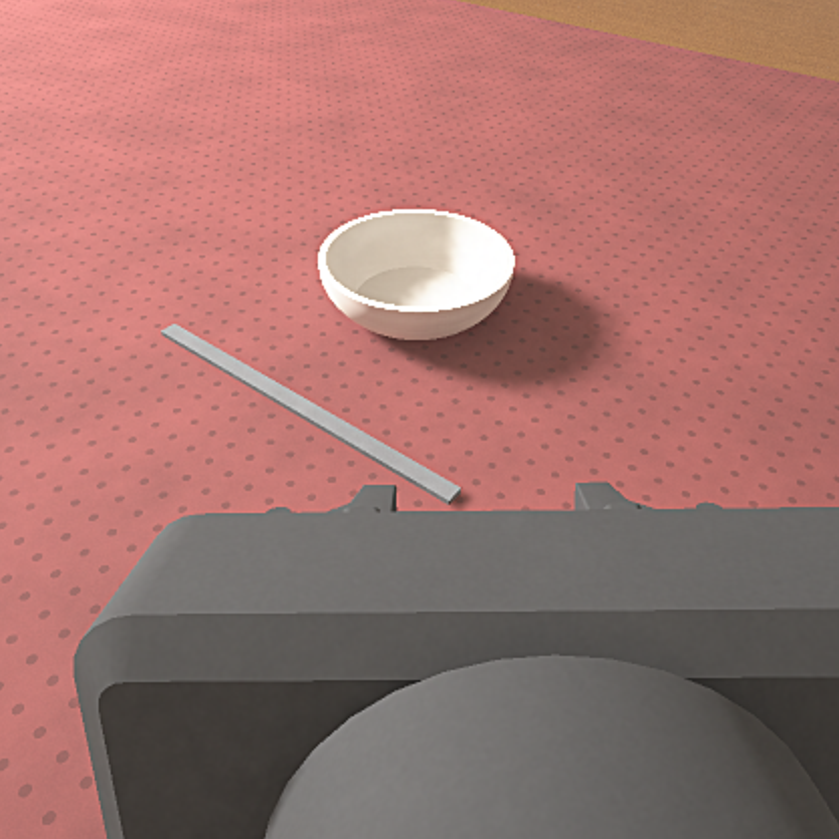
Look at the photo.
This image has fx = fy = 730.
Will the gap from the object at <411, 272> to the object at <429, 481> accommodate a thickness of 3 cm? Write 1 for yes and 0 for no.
1
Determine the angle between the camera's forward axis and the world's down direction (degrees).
about 47°
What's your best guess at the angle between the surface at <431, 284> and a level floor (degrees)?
about 0°
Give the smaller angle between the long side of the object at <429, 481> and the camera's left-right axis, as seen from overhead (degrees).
about 38°
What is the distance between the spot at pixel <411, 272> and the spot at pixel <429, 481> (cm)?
about 18 cm
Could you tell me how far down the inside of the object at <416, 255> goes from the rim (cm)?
about 3 cm
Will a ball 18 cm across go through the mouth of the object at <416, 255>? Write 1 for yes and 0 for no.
0
